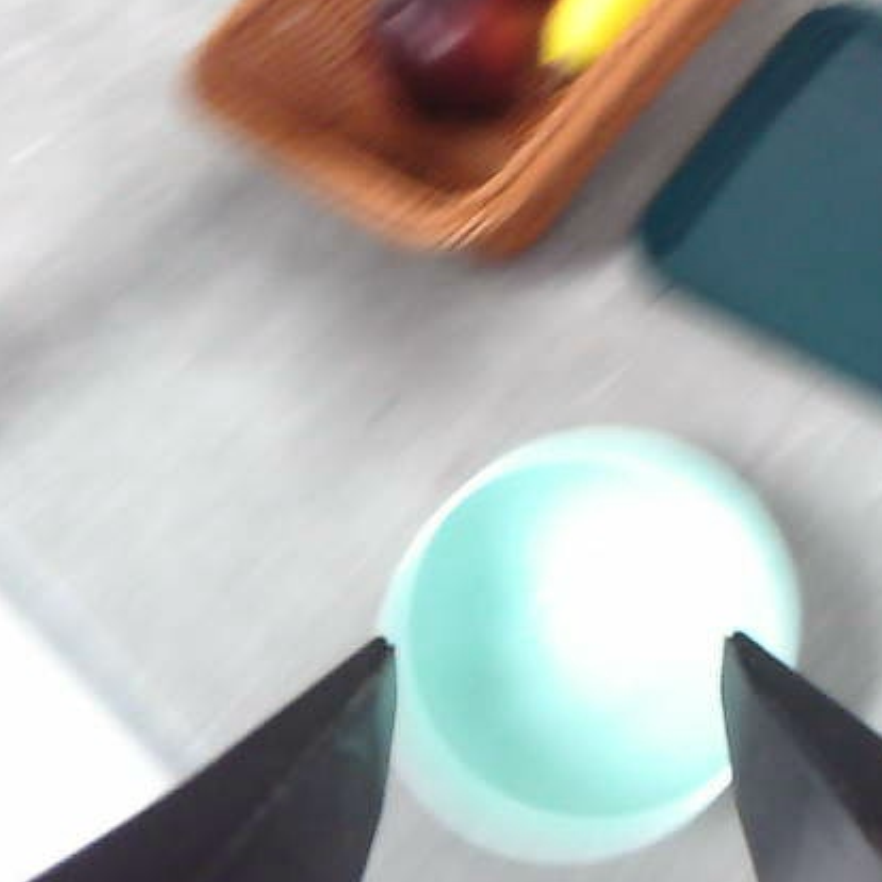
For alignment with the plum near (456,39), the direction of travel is left.
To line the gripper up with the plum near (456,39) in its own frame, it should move 4.0 cm left and 8.1 cm up.
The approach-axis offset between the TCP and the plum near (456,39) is 32.6 cm.
